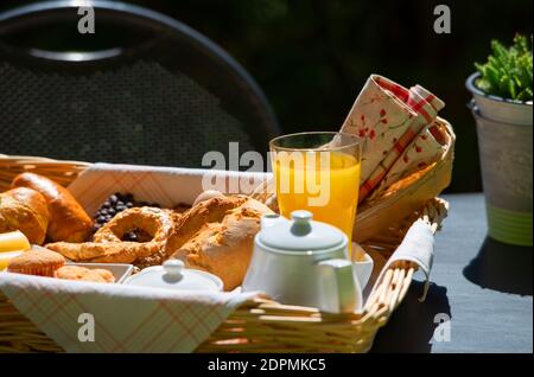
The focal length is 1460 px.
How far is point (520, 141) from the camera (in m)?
1.789
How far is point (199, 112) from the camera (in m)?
2.118
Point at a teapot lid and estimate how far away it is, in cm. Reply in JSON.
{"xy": [176, 278], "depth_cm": 136.1}
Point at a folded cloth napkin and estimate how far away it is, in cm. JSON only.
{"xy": [388, 125], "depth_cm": 160.4}
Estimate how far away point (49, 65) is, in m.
2.089
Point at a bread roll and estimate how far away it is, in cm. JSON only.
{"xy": [218, 237], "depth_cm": 146.5}
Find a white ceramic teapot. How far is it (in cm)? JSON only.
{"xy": [303, 264], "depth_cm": 131.2}
